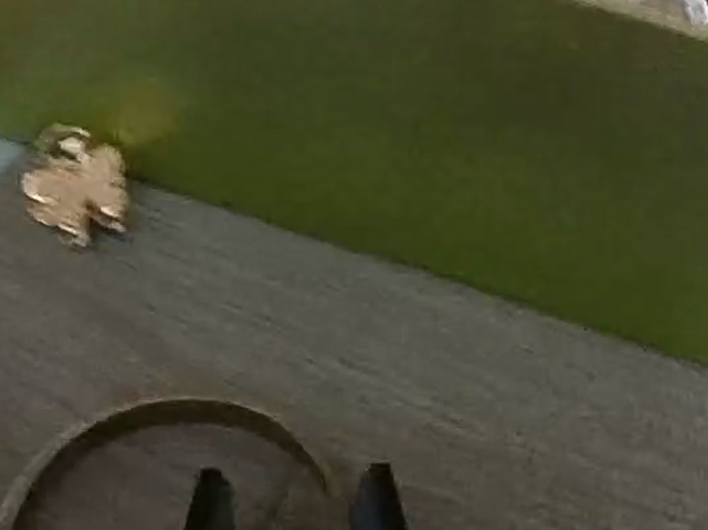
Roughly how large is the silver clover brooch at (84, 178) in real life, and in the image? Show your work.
Physical size ≈ 2.2 cm
Edge pixels: (56, 232), (105, 140)
Size in the image = sqrt((105 - 56)^2 + (232 - 140)^2) = 104 px
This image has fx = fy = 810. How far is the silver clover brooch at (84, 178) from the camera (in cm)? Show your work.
Depth = focal length * physical size / size in the image = 810 * 2.2 / 104 = 17.1 cm
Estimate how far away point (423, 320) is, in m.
0.154
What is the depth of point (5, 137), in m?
0.183
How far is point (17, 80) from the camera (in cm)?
16.2
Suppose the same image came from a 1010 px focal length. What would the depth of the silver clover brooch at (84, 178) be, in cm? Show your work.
Depth = focal length * physical size / size in the image = 1010 * 2.2 / 104 = 21.4 cm
